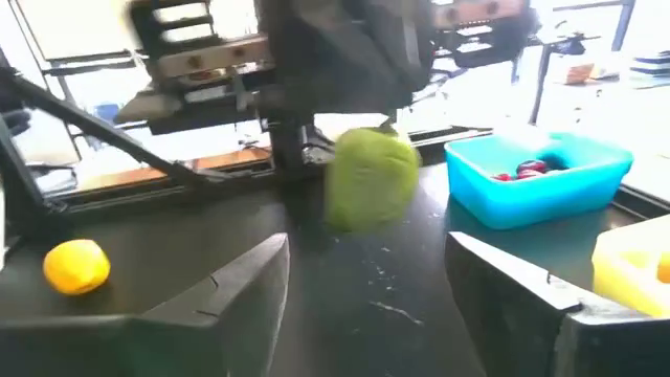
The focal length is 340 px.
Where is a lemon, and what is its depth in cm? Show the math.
Position in the image: (75, 267)
Edges: (62, 243), (90, 291)
Size in the image = sqrt((90 - 62)^2 + (291 - 243)^2) = 56 px
Actual size: about 5.4 cm
Depth = focal length * actual size / size in the image = 340 * 5.4 / 56 = 32.8 cm
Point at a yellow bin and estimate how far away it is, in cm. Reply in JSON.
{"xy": [631, 254], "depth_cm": 25.8}
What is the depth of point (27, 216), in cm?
44.5
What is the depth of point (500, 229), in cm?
39.0
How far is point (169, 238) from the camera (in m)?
0.430
